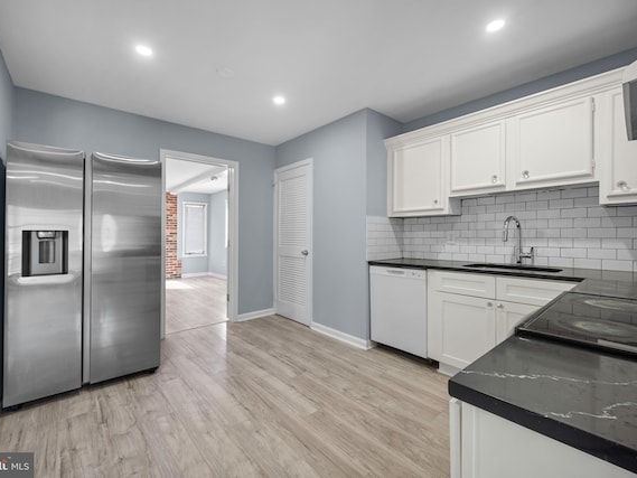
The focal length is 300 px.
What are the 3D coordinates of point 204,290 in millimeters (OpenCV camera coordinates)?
(-2438, 1099, 6365)

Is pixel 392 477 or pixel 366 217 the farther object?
pixel 366 217

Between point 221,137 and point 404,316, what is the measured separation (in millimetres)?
3086

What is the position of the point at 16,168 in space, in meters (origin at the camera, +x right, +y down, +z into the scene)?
(-2.00, -0.47, 1.96)

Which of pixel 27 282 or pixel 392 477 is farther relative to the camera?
pixel 27 282

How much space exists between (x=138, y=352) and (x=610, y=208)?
3.84 meters

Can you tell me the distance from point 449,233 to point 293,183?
2.04 meters

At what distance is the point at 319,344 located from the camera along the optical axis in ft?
10.6

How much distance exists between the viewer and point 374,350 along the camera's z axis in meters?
3.05

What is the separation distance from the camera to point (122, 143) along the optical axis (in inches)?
124

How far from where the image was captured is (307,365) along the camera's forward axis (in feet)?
8.87

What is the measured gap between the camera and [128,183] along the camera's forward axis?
2.39 m

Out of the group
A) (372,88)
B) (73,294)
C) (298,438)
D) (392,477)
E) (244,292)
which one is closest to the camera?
(392,477)

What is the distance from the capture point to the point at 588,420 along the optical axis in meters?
0.46

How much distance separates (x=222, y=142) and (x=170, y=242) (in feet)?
17.0

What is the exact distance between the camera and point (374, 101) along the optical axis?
298cm

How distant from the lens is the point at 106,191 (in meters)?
2.30

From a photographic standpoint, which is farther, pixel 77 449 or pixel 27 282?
pixel 27 282

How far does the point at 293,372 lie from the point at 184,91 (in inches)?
107

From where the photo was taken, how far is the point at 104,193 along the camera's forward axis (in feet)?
7.52

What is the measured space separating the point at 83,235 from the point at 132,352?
1.00 meters

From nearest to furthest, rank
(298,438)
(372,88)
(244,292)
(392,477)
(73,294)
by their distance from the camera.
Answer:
(392,477) < (298,438) < (73,294) < (372,88) < (244,292)

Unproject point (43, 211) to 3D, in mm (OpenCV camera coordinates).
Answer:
(-1907, -193, 2052)
